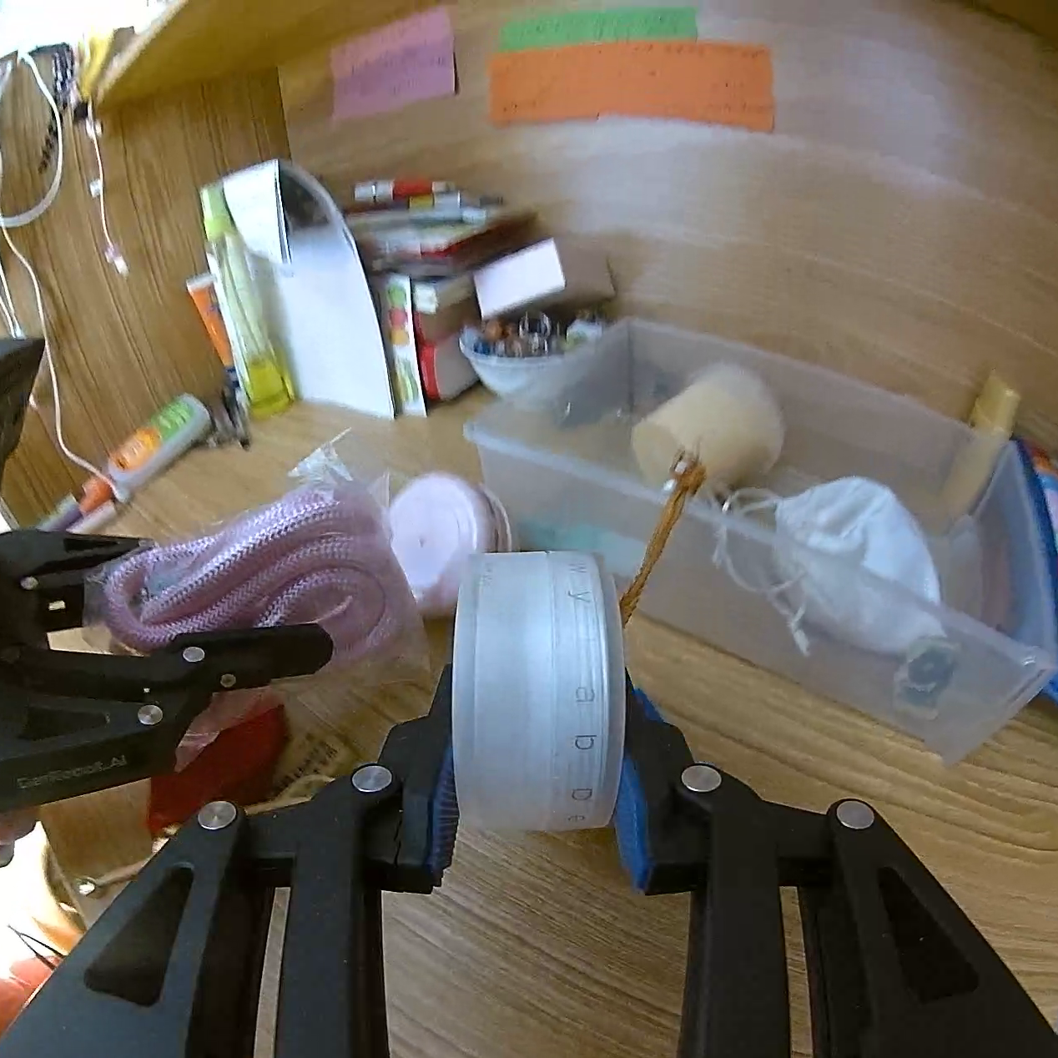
**Question:** How far is the beige cup @ (705, 425) located from the white mask @ (856, 543), in inches?
**Answer:** 3.7

**Question:** How much is the width of the frosted white round jar @ (538, 692), in inches?
**Answer:** 1.2

**Question:** Depth reading at the beige cup @ (705, 425), in inches?
**Answer:** 9.4

**Question:** Estimate, in the real 3D scene, the distance from the frosted white round jar @ (538, 692) to the pink round tin @ (447, 534). Use inches.
**Answer:** 5.0

**Question:** Need the closer of the pink round tin @ (447, 534) and the frosted white round jar @ (538, 692) to the camera.
**Answer:** frosted white round jar

